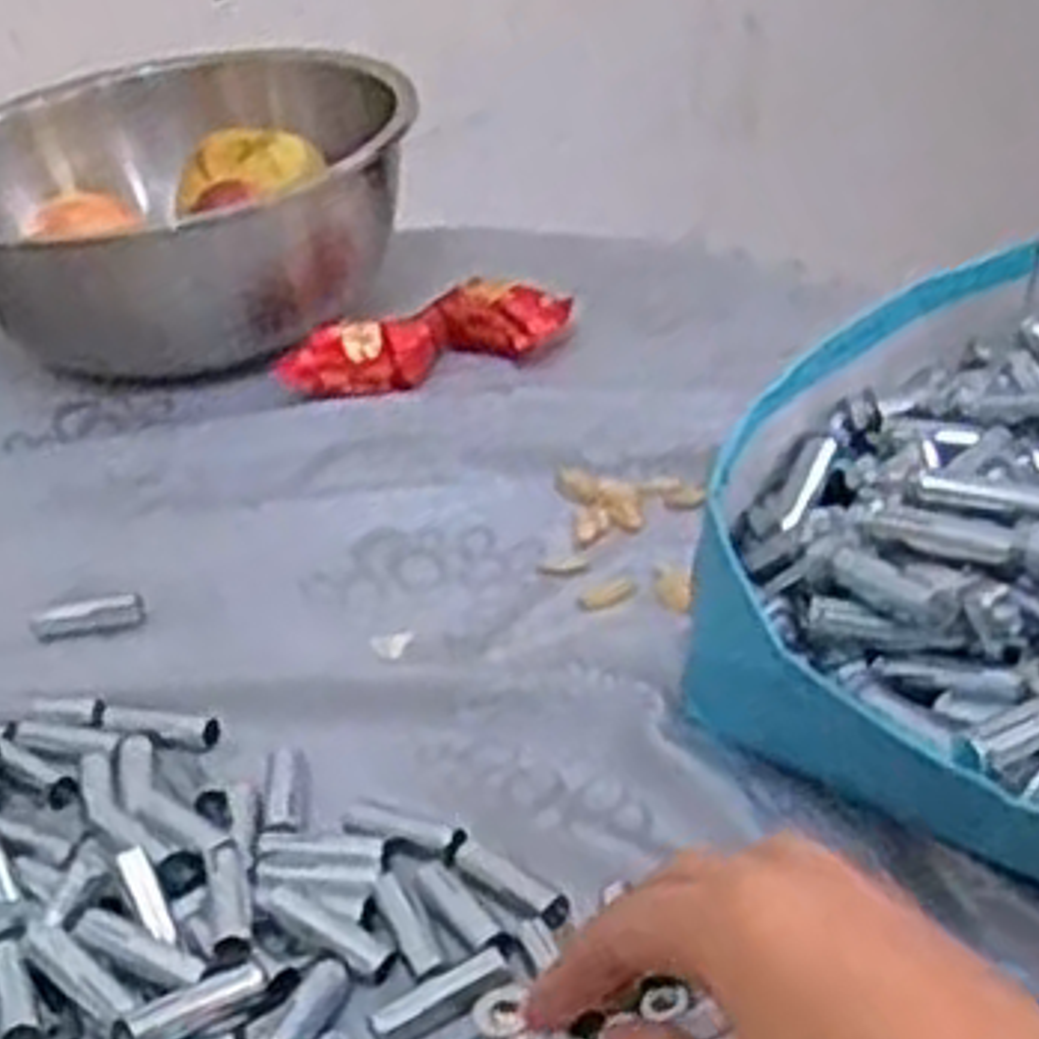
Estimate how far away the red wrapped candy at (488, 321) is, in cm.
80.7
